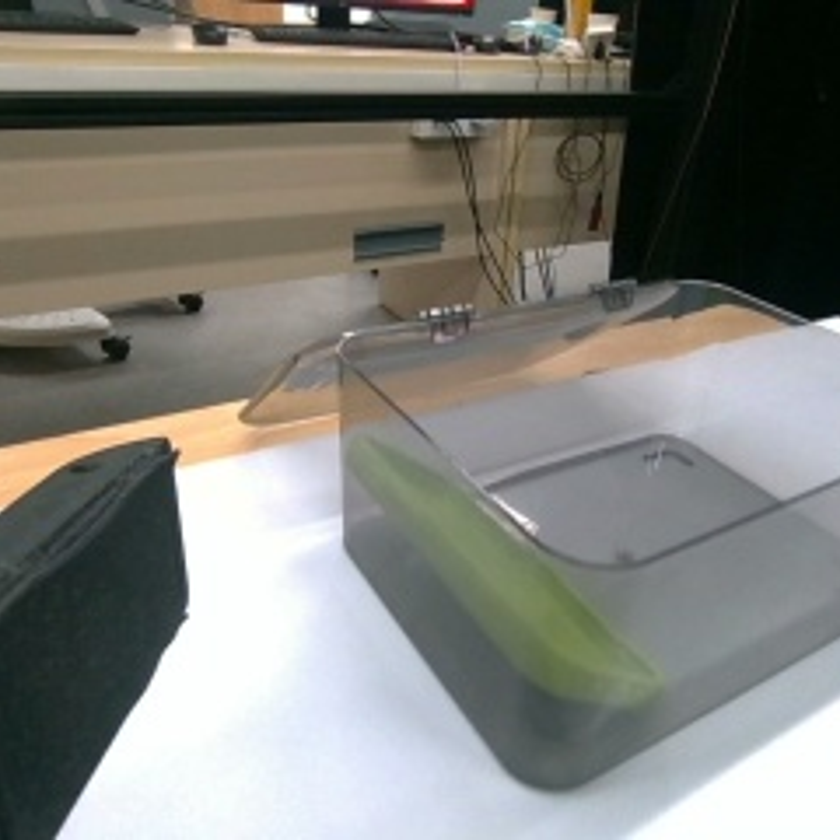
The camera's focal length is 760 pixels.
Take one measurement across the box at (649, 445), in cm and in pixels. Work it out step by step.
Actual span ≈ 19.6 cm
Edges: (566, 302), (779, 667)
Span in pixels = √((779 − 566)² + (667 − 302)²) = 423 px
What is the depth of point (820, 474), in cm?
38.6
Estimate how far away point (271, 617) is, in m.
0.311
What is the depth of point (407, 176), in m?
1.520
